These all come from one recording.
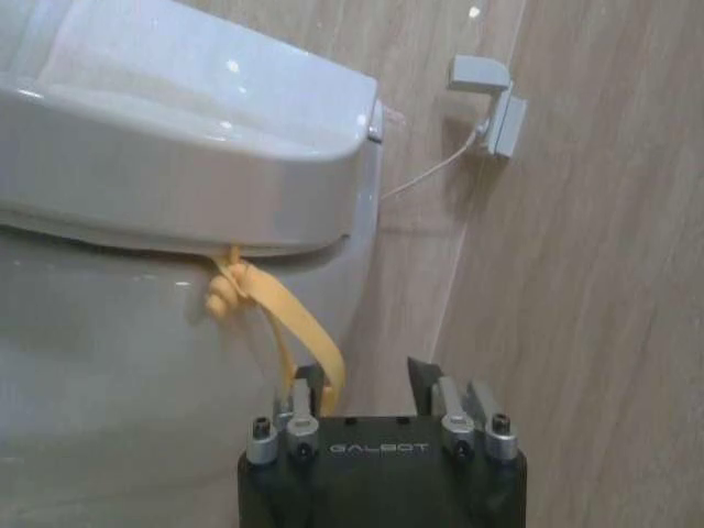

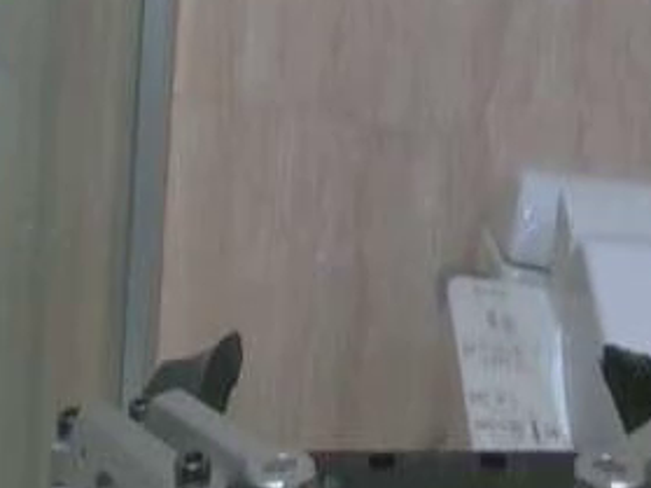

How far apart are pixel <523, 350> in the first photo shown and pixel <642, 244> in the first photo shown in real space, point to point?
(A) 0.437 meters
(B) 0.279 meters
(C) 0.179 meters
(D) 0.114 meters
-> C
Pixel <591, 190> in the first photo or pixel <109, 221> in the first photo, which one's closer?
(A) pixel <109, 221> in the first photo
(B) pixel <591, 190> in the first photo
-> A
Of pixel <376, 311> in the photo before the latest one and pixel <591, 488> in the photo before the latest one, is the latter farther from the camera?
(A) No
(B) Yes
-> A
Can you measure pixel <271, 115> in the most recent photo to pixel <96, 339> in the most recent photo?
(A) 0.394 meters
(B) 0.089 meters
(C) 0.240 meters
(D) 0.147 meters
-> C
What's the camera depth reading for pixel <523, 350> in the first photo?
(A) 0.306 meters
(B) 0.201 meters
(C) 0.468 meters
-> C
